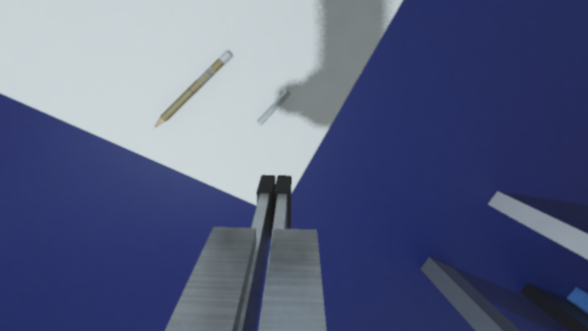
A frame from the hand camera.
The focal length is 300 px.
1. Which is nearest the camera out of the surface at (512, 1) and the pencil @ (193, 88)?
The pencil @ (193, 88)
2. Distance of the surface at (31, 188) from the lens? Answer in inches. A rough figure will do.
39 inches
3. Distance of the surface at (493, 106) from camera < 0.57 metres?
No
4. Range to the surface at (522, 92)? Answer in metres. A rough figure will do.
1.18 metres
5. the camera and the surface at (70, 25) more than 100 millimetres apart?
Yes
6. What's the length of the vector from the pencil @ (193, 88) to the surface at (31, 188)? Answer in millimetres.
1031 millimetres
